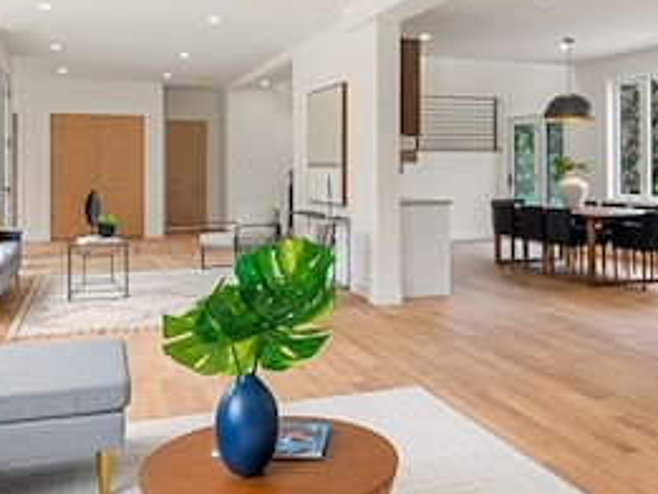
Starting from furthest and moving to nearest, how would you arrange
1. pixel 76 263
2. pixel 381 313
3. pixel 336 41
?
pixel 76 263 → pixel 336 41 → pixel 381 313

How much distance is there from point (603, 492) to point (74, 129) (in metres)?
11.2

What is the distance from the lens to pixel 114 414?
9.82ft

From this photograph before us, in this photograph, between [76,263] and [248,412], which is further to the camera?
[76,263]

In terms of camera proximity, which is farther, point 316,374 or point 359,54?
point 359,54

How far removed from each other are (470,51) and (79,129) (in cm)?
643

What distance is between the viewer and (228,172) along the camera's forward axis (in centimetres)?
1392

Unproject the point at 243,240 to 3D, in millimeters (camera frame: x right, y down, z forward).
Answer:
(-990, -104, 9303)

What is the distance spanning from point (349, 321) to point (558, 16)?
3.85 meters

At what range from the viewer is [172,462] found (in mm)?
2361

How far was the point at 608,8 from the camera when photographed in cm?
724

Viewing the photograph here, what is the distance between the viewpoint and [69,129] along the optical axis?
1262 cm

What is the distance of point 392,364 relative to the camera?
4.95 metres

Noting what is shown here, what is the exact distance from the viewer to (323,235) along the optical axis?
25.1 ft

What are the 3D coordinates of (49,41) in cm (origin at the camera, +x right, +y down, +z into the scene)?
(-333, -248, 937)

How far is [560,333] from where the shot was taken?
574 cm

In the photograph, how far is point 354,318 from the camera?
6397 mm

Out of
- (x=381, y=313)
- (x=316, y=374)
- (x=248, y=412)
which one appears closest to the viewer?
(x=248, y=412)

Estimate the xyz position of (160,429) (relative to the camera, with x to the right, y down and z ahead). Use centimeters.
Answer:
(-78, 84, 383)

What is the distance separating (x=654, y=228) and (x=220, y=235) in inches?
188

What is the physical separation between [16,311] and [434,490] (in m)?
4.83

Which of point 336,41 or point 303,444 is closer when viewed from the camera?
point 303,444

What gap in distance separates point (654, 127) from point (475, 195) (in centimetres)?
295
